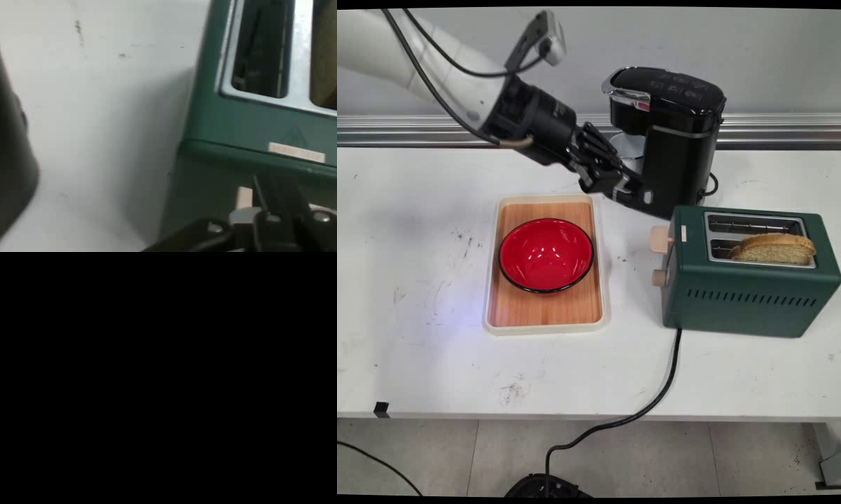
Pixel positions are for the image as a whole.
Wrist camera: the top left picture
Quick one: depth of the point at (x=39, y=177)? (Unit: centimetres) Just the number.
44.5
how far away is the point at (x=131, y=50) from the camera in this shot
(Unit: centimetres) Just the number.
54.4
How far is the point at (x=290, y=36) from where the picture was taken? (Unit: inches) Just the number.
13.9
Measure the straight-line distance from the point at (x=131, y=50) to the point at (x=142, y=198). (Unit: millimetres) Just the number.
172
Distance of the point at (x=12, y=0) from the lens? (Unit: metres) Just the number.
0.574
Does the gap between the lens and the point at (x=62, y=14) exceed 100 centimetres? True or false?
false
